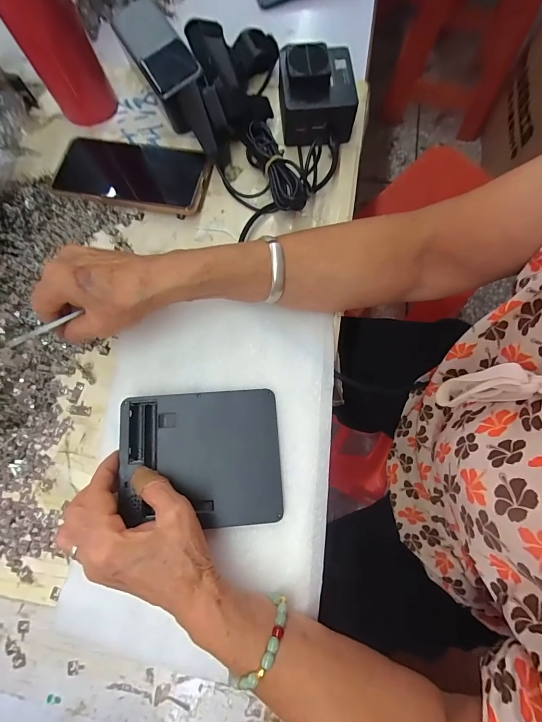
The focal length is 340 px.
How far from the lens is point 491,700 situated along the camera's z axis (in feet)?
0.675

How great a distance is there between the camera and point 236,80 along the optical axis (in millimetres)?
362

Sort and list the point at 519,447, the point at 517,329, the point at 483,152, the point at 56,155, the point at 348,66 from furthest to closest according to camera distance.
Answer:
the point at 483,152 > the point at 56,155 > the point at 348,66 > the point at 517,329 > the point at 519,447

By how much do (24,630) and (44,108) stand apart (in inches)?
20.87

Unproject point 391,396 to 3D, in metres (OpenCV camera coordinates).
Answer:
(0.182, 0.053, 0.519)

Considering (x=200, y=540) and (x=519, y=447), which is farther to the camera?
(x=200, y=540)

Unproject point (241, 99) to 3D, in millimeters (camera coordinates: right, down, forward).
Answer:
(-31, -272, 358)

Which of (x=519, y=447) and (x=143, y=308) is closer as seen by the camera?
(x=519, y=447)

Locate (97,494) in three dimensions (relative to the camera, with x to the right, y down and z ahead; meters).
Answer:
(-0.129, 0.099, 0.256)

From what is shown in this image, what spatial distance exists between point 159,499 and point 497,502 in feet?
0.724

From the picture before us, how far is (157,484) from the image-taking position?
262mm

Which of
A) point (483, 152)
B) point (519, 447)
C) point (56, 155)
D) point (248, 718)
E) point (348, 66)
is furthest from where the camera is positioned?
point (483, 152)

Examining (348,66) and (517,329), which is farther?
(348,66)

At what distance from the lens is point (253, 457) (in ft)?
0.991

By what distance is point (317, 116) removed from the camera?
33.8 cm

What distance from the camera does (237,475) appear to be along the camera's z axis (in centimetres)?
29.7

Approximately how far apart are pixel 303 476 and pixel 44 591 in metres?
0.244

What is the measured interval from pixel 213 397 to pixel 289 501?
0.360 feet

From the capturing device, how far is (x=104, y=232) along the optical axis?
1.183 ft

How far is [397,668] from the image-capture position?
0.871 ft

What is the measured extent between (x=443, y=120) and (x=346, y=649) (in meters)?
1.638

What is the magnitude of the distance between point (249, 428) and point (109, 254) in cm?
18.3

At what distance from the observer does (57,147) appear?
392mm
